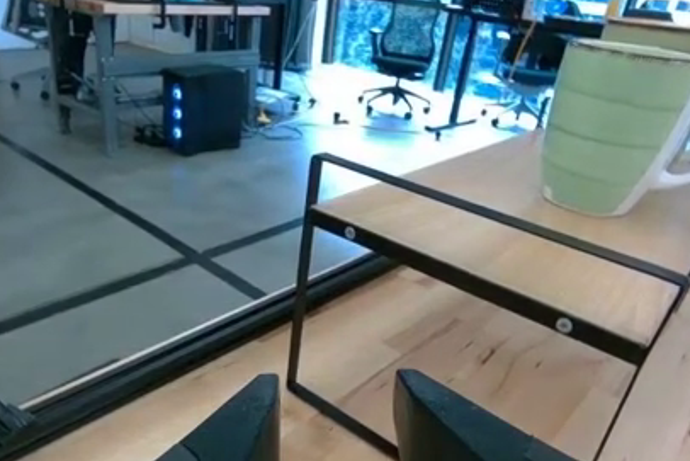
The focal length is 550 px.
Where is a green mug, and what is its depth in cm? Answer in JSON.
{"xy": [636, 96], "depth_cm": 33.0}
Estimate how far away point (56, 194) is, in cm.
295.8
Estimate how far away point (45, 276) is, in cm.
221.0
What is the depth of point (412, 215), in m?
0.351
